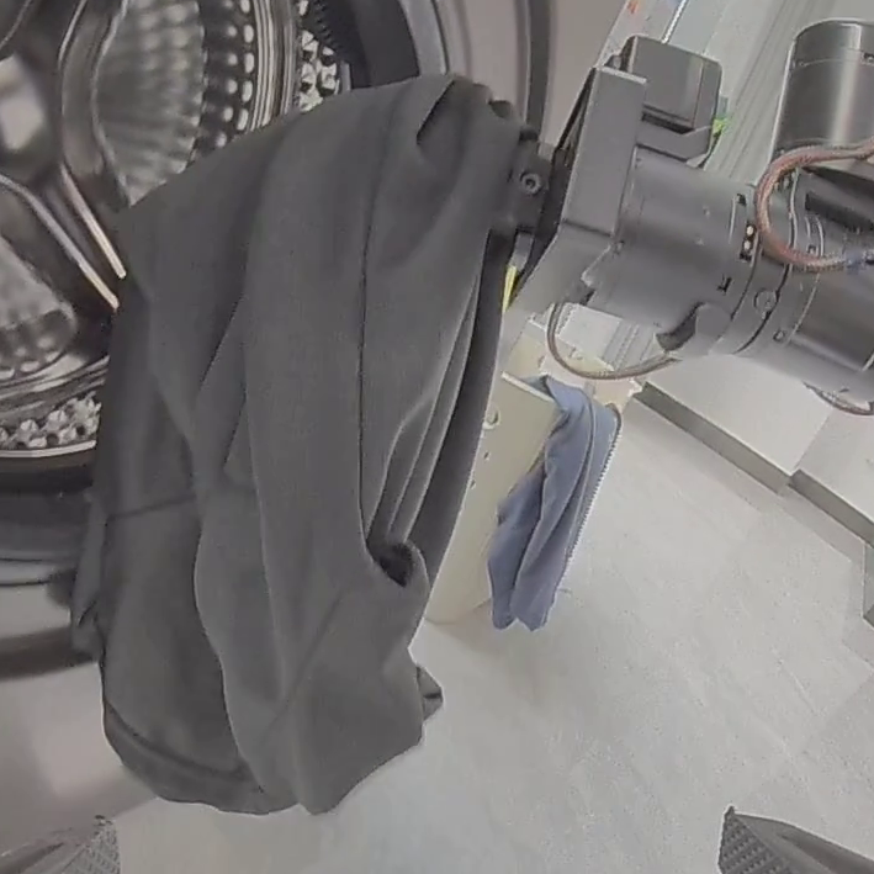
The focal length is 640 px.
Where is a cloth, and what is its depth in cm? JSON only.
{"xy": [543, 519], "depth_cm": 69.8}
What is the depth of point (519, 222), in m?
0.173
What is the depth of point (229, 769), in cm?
25.6
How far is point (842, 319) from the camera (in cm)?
17.6
